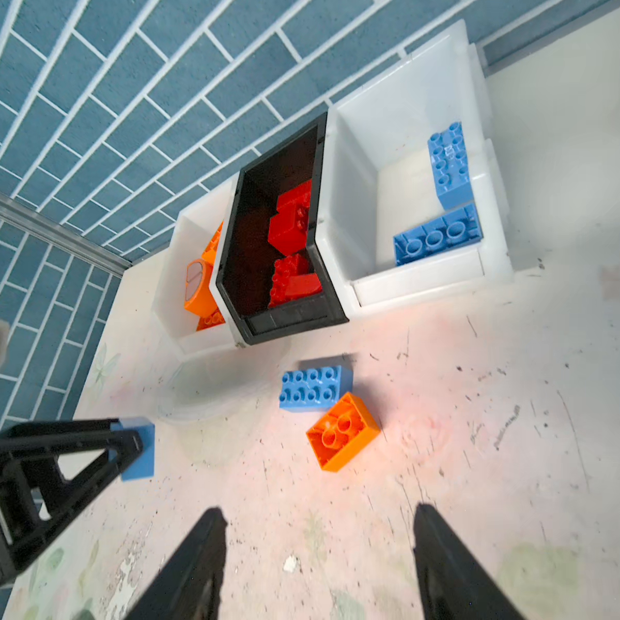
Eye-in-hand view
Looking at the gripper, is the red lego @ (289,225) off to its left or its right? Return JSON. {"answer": "left"}
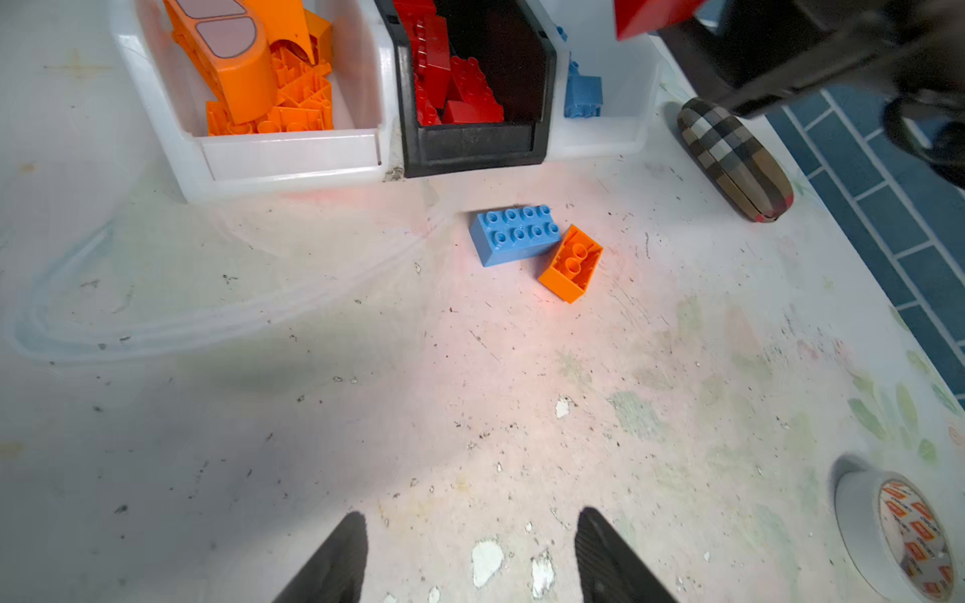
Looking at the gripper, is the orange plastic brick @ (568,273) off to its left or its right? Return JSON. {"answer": "right"}
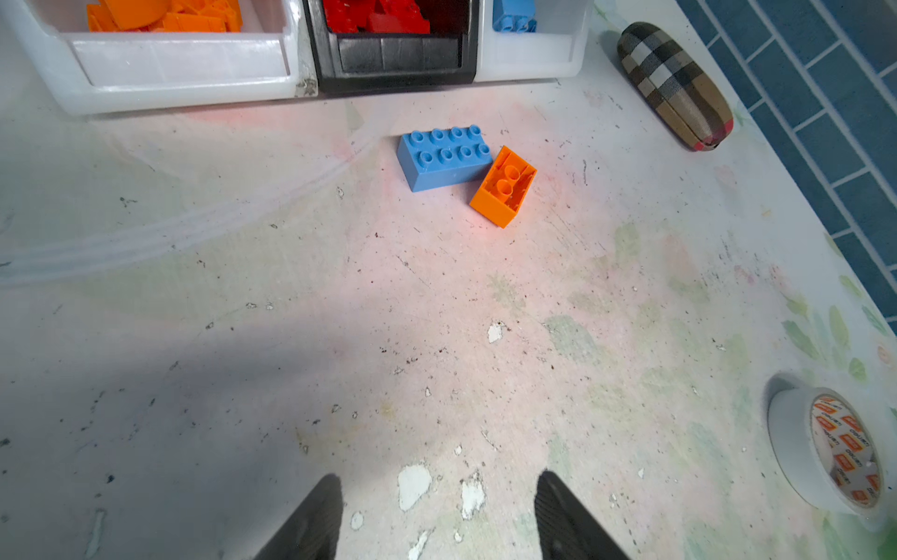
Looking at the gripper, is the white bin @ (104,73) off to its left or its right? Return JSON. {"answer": "left"}
